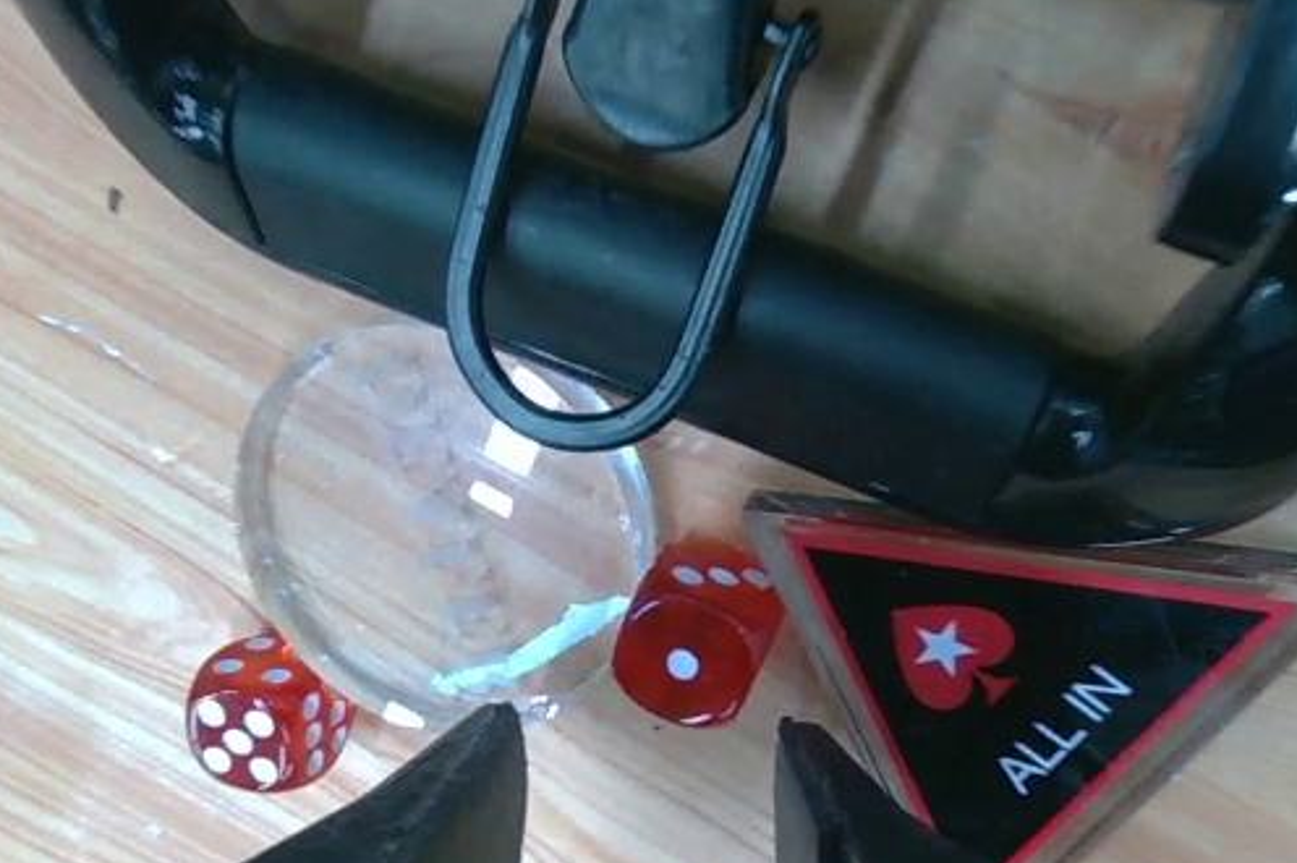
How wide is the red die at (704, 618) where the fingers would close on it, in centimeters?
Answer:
1.8 cm
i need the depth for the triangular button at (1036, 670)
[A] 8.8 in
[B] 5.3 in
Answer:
[B] 5.3 in
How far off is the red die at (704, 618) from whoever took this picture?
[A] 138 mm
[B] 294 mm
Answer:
[A] 138 mm
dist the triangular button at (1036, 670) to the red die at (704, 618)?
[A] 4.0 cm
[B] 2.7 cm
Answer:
[A] 4.0 cm
